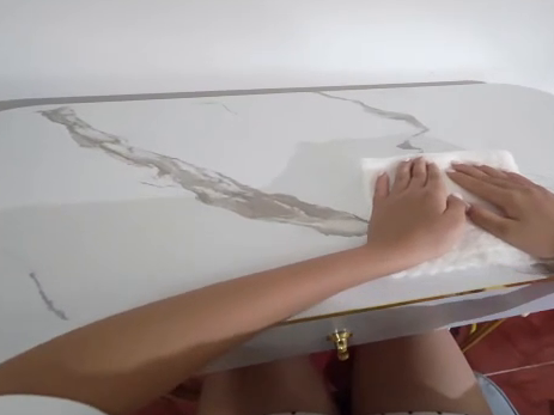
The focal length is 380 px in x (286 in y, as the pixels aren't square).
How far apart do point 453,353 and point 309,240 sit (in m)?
0.36

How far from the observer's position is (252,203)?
0.40 meters

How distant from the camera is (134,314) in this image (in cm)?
25.3

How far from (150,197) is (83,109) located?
0.848 feet

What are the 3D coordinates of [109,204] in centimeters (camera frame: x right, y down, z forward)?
(-15.3, -0.8, 42.1)

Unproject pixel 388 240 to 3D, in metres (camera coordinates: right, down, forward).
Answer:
(0.085, 0.034, 0.288)

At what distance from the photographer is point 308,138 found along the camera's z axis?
47.3cm

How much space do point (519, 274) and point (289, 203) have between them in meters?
0.23

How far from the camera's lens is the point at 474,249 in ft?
1.00

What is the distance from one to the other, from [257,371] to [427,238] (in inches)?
14.14

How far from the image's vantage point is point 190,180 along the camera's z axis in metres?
0.44

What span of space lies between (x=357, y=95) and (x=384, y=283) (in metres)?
0.38

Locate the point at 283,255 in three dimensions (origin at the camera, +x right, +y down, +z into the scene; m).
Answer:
(0.008, 0.053, 0.350)

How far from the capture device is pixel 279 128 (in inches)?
19.44

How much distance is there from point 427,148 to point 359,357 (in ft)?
1.39

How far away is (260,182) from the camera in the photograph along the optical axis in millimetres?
425

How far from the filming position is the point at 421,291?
0.31 metres

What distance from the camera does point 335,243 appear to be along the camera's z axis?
0.35 meters
